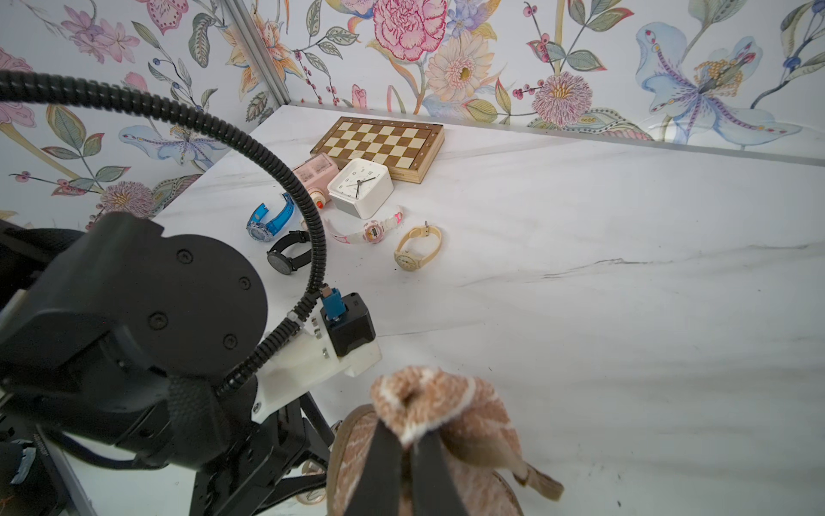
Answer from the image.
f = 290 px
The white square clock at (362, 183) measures 9.4 cm across.
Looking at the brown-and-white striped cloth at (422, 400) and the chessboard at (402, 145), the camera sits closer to the brown-and-white striped cloth.
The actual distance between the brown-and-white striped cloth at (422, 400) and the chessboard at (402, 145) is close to 49.4 cm.
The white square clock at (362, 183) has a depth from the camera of 47.9 cm.
